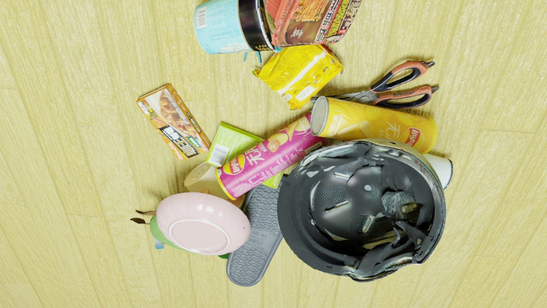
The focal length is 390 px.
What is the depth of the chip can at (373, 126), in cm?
68.5
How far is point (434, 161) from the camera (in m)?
0.721
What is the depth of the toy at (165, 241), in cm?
90.8
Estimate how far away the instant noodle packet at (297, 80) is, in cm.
67.8
